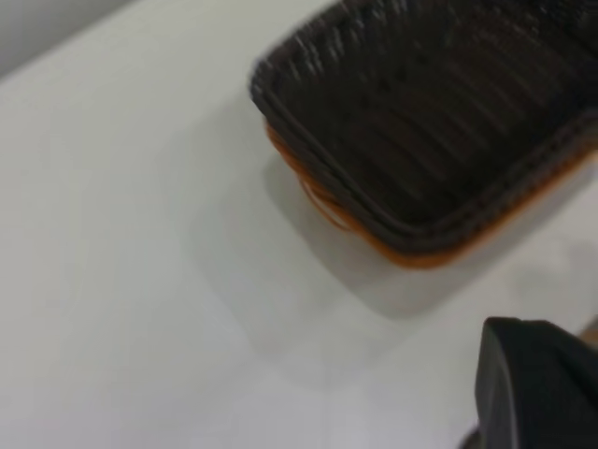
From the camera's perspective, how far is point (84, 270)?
0.471m

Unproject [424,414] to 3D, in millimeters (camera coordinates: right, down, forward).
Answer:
(85, 131, 414)

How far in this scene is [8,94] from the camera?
0.570 meters

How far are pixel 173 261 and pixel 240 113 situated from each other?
0.497 feet

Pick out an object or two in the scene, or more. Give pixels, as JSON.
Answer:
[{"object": "nested black basket", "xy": [438, 123]}]

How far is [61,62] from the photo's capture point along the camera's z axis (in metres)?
0.578

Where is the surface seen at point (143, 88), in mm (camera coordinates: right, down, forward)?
(-155, -138, 550)

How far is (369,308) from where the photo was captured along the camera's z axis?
1.458ft

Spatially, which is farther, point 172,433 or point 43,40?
point 43,40

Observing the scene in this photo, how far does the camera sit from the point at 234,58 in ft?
1.814

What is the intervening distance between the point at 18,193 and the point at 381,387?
0.357 m

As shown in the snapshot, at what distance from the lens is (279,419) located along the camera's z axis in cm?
41.1

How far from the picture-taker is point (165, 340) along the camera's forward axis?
44.2 centimetres

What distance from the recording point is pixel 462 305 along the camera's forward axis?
44.4cm

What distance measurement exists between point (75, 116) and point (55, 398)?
0.860 feet

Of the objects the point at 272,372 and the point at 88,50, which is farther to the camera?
the point at 88,50

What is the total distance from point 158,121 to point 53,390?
24.5 cm
